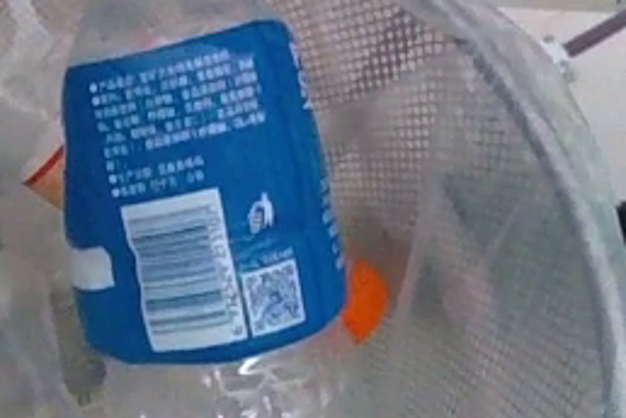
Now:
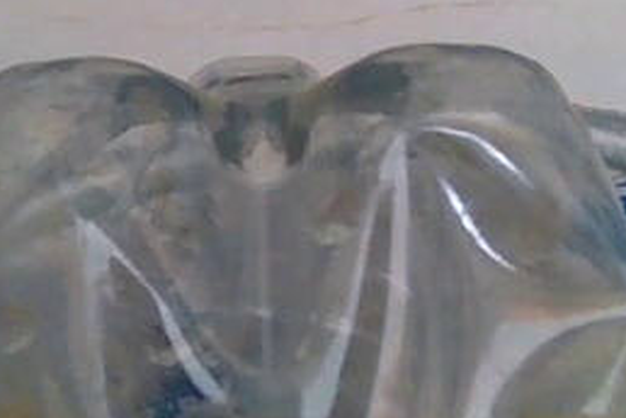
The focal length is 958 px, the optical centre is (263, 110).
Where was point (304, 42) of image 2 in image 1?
hidden
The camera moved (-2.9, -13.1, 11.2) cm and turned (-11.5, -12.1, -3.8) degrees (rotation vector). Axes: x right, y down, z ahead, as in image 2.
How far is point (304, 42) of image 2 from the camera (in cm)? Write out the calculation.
Same point in image 1: hidden, so can't triangulate
Depth ≈ 44.5 cm
